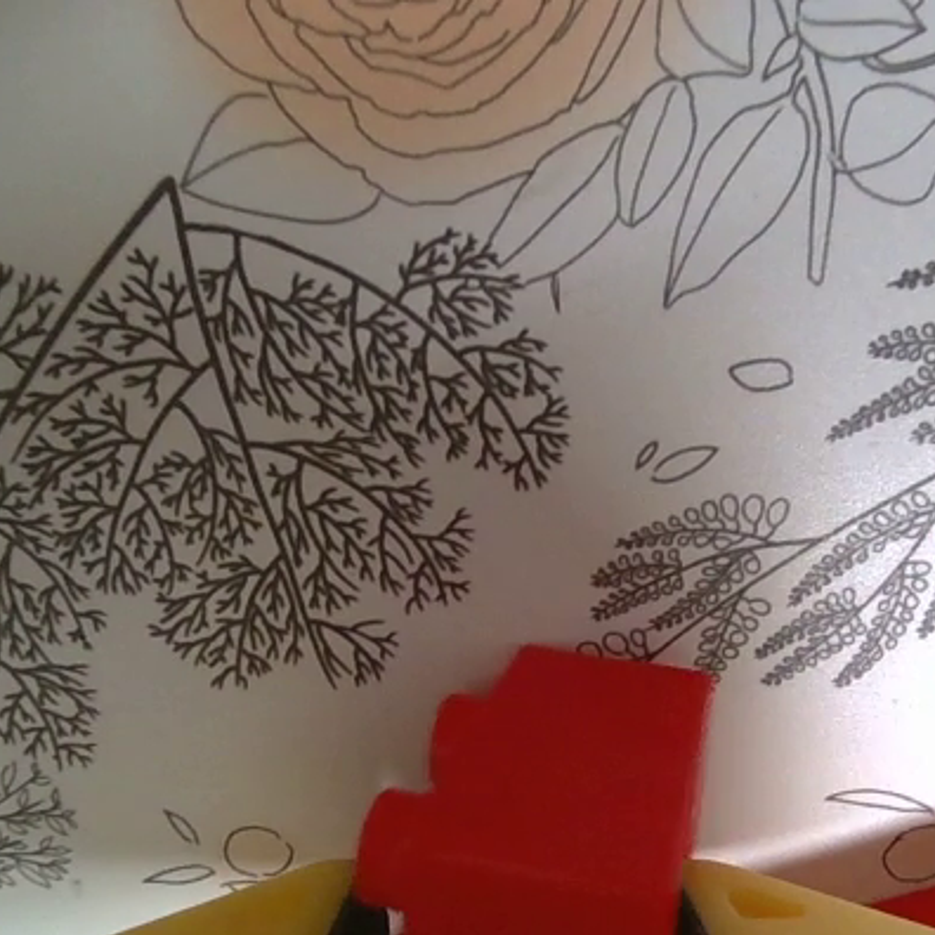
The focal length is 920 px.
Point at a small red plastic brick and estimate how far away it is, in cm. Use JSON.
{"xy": [532, 872], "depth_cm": 6.6}
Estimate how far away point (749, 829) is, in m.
0.099
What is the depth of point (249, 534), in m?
0.086
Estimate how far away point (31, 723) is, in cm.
9.4
